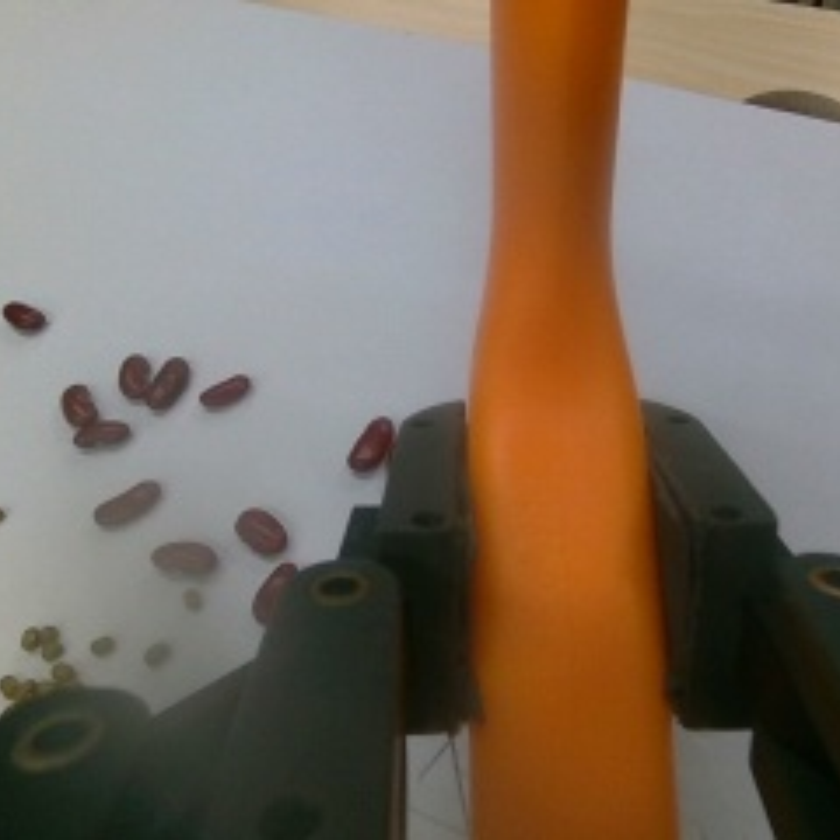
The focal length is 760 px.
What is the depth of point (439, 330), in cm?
21.9
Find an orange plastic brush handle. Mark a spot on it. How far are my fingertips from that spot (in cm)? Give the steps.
Where the fingertips would meet: at (534, 476), depth ≈ 11.2 cm
Orange plastic brush handle: at (572, 736), depth ≈ 7.2 cm
Forward = object depth − fingertip depth = 7.2 − 11.2 = -4.0 cm
Right of the fingertips ≈ 0.0 cm
Down from the fingertips ≈ 2.2 cm
Straight-line distance = √(forward² + right² + down²) = √((-4.0)² + 0.0² + 2.2²) = 4.6 cm
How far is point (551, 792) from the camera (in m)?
0.070
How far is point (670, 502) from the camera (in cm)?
8.0
